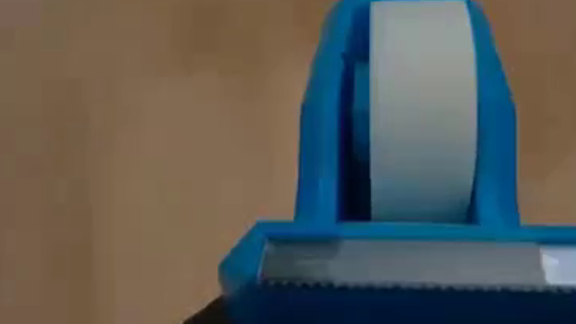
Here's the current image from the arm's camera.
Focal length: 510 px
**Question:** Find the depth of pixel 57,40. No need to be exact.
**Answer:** Approx. 12in

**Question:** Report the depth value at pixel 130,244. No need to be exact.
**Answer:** Approx. 10in

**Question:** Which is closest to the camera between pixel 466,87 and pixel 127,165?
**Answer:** Pixel 466,87

